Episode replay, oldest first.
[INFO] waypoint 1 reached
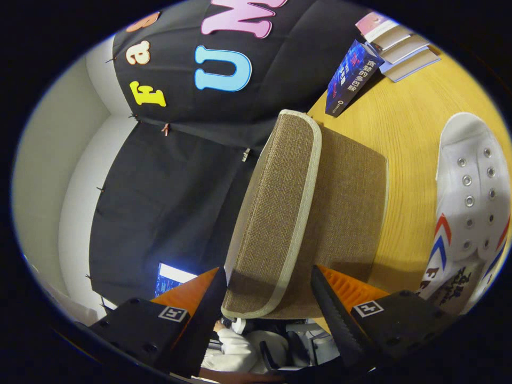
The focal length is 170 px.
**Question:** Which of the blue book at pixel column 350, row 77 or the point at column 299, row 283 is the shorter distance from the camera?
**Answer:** the point at column 299, row 283

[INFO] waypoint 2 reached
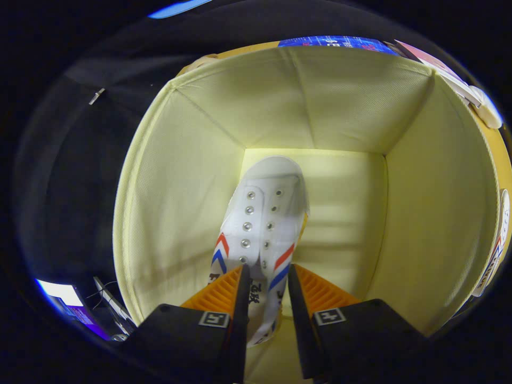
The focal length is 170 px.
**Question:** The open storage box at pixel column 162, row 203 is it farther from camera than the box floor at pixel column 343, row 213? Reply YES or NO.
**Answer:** NO

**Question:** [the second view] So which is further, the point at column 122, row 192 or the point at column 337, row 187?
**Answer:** the point at column 337, row 187

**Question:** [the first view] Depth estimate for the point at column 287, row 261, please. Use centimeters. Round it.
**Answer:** 14 cm

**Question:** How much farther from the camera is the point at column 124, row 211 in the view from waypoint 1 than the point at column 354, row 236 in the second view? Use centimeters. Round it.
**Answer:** 86 cm

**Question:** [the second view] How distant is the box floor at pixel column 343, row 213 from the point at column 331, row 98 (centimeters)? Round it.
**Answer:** 15 cm

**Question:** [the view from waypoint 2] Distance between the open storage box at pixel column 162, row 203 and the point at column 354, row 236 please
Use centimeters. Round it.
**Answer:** 21 cm

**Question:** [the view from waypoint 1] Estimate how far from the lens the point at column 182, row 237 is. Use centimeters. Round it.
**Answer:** 107 cm

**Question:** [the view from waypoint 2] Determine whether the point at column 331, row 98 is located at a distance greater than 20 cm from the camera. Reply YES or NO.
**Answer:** NO

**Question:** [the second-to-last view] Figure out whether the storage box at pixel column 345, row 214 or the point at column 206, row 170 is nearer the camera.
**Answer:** the storage box at pixel column 345, row 214

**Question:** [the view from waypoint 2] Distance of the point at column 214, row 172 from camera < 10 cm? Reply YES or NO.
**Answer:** NO

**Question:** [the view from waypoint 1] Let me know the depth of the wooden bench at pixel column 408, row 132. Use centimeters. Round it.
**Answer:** 17 cm

